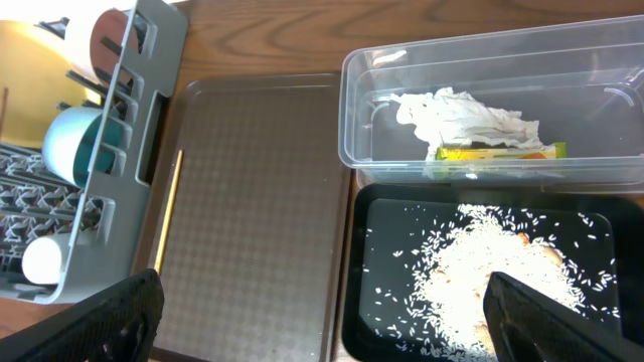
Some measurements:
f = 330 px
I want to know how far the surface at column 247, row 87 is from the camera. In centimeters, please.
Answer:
about 49.8 centimeters
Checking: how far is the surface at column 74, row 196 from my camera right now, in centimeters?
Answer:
about 51.0 centimeters
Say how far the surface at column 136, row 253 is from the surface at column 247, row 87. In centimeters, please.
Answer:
about 29.3 centimeters
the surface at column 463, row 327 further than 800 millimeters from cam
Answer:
no
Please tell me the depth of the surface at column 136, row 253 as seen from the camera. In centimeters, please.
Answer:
about 46.8 centimeters
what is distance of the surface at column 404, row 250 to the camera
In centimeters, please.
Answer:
about 37.8 centimeters
